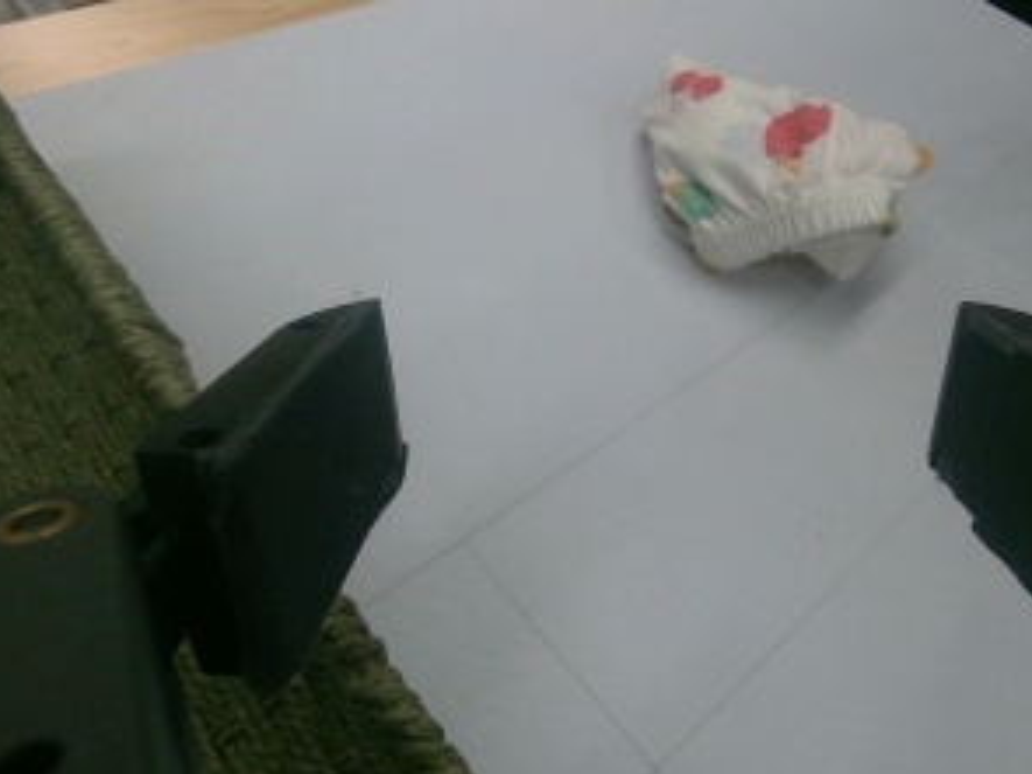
Ignore everything else; how wide is the cloth? Measure in cm.
Around 11.4 centimeters.
Which is more close to camera, the cloth or the green woven basket?
The green woven basket.
